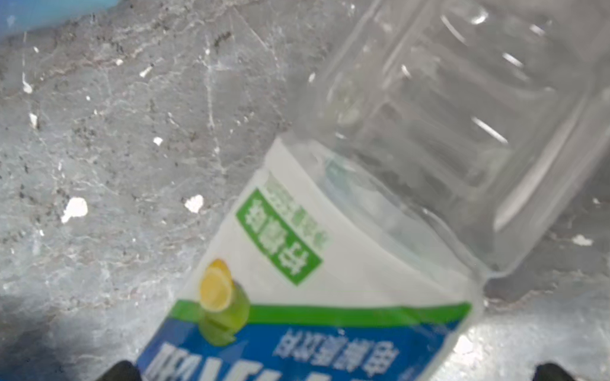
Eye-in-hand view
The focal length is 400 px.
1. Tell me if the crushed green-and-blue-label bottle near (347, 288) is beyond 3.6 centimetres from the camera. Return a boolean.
true
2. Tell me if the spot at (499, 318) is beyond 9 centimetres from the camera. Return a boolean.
true
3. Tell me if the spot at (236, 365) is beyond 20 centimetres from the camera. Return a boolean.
false
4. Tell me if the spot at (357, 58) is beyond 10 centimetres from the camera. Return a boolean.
true
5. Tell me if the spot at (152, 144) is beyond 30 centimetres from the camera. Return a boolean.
false
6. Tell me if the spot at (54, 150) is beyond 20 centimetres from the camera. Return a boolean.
false
